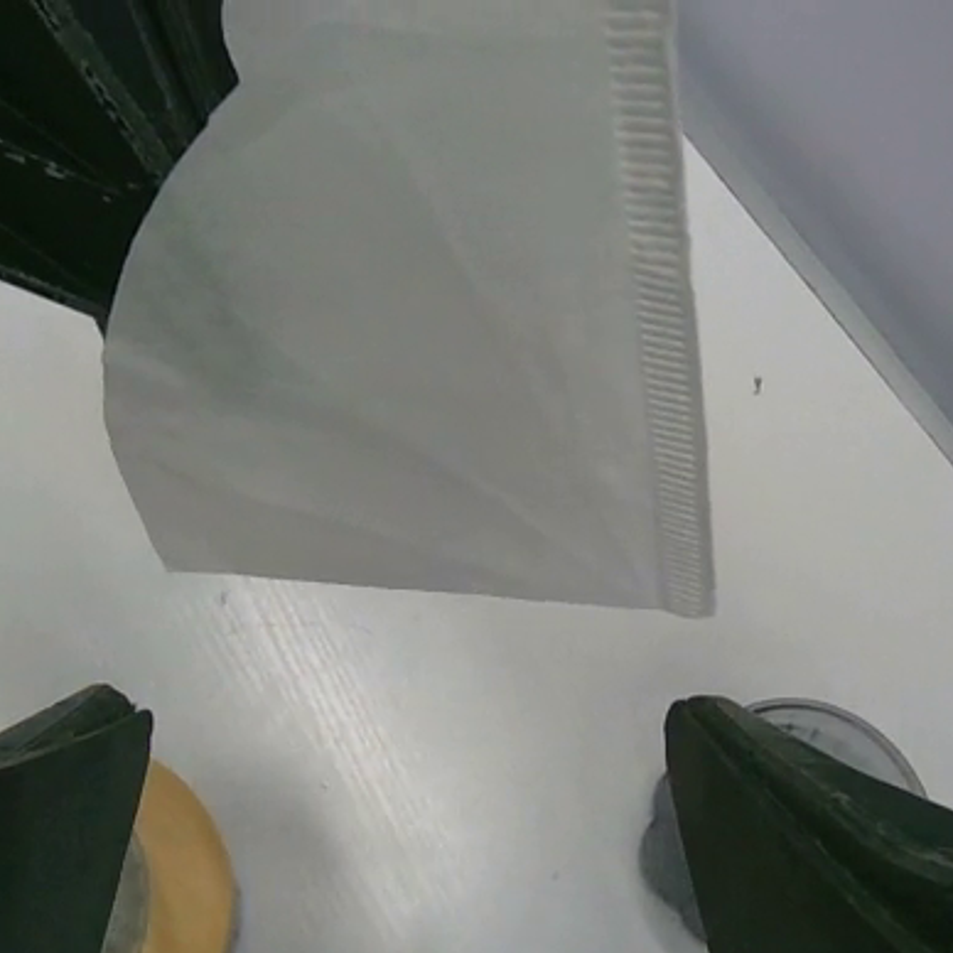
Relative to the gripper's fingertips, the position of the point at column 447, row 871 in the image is lower.
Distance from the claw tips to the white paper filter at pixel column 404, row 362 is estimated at 5.2 cm.
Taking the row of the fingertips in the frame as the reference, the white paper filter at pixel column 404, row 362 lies above it.
